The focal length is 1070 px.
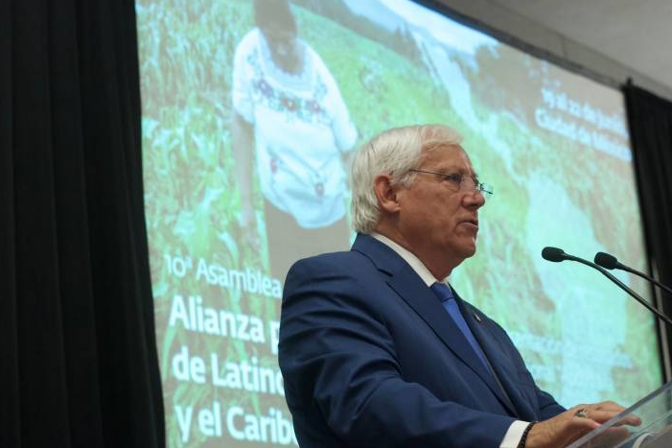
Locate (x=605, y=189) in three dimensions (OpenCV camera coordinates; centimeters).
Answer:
(149, -19, 593)

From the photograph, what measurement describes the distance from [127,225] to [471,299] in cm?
175

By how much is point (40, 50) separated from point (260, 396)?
133 centimetres

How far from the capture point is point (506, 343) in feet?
7.47

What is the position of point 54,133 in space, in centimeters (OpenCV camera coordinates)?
(-87, -28, 330)

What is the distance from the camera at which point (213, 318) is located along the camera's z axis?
3.54 meters

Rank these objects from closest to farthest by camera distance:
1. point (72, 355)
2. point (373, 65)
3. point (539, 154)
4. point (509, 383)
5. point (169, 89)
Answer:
point (509, 383), point (72, 355), point (169, 89), point (373, 65), point (539, 154)

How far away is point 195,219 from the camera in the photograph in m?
3.59

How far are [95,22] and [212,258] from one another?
879mm

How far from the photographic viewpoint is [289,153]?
3.98 m

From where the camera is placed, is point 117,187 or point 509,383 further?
point 117,187

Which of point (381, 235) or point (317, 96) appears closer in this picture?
point (381, 235)

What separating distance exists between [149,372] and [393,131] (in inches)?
54.7

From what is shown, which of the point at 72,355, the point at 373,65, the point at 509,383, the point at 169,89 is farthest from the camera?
the point at 373,65

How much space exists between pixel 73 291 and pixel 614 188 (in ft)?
12.2

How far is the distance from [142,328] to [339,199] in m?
1.15

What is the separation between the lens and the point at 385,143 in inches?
86.6

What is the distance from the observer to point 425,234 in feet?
6.83

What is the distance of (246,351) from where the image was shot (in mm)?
3612

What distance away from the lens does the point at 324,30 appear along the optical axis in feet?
14.4

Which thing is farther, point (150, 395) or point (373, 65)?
point (373, 65)

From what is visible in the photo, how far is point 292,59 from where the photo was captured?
4.15 metres

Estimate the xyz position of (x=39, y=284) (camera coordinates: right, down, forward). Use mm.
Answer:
(-848, 173, 3041)
